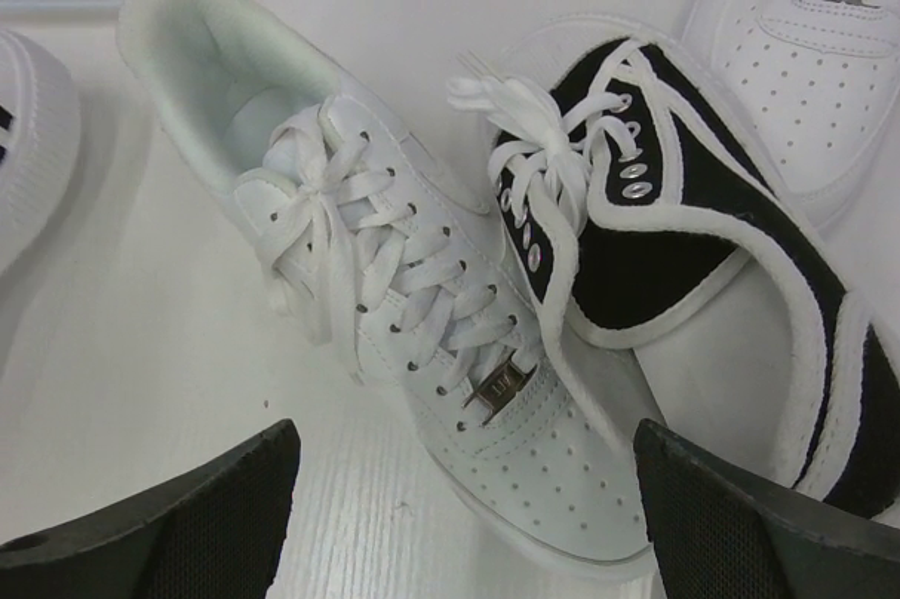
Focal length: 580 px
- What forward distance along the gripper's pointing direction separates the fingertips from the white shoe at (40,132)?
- ~188 millimeters
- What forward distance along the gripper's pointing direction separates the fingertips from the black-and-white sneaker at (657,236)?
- ~62 millimeters
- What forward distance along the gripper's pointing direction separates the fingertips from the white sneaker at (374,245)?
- ~68 millimeters
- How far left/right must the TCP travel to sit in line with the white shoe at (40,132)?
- Left 209 millimeters
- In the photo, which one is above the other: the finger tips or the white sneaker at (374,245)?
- The white sneaker at (374,245)
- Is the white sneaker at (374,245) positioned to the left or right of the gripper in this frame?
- Left
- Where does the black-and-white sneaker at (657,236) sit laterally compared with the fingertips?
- Right 60 millimeters
